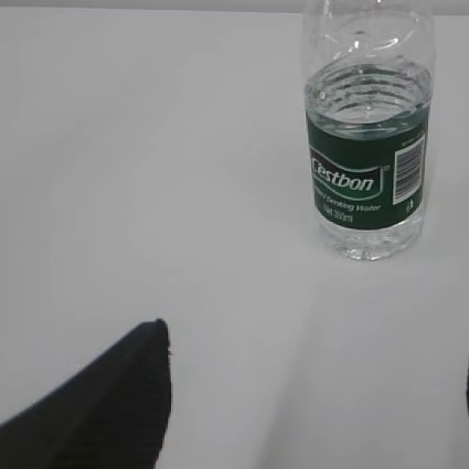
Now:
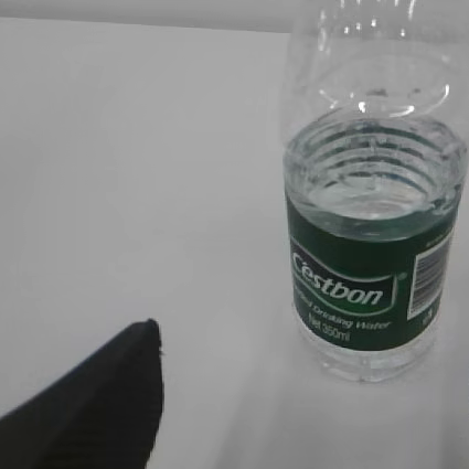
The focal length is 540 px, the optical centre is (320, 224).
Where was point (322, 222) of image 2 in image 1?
[330, 128]
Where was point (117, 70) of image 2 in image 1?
[171, 44]
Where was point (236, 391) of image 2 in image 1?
[273, 266]
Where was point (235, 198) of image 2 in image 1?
[270, 140]
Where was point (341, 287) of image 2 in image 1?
[344, 178]
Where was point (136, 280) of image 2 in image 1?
[197, 198]
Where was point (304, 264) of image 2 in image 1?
[319, 164]
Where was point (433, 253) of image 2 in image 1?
[408, 151]
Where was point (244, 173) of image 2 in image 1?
[277, 122]
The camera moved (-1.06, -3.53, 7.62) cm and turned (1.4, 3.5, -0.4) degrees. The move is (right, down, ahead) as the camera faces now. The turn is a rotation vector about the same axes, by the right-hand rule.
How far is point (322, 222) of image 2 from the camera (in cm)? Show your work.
Same point in image 1: (330, 128)
Lens distortion: small
With the camera's turn undone = (330, 128) rotated by (-1.4, -3.5, 0.4) degrees = (298, 141)
Shift in y = 141 - 222 = -81 px
Pixels from centre = 141 - 224 = -83 px
Depth = (focal length * move down - pixels from centre * move ahead) / shift = (540 * (-3.53) - (-83) * 7.62) / (-81) = (-1906.2 - (-632.46)) / (-81) = -1273.74 / (-81) = 15.7 cm
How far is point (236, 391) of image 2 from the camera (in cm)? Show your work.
Same point in image 1: (273, 266)
Lens distortion: small
With the camera's turn undone = (273, 266) rotated by (-1.4, -3.5, 0.4) degrees = (239, 279)
Shift in y = 279 - 391 = -112 px
Pixels from centre = 279 - 224 = 55 px
Depth = (focal length * move down - pixels from centre * move ahead) / shift = (540 * (-3.53) - 55 * 7.62) / (-112) = (-1906.2 - 419.1) / (-112) = -2325.3 / (-112) = 20.8 cm
